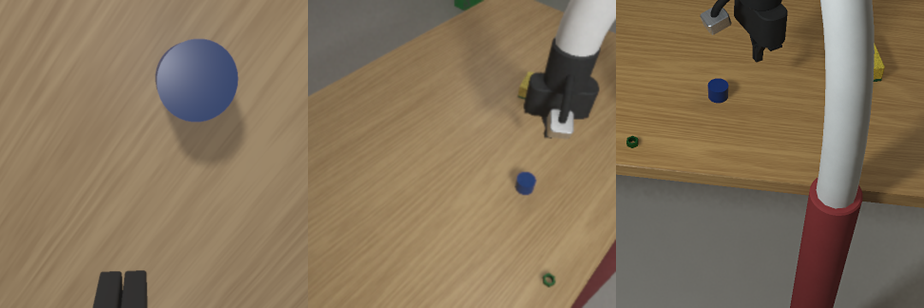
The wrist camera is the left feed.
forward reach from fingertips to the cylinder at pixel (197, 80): 65mm
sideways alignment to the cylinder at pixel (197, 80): right: 32mm
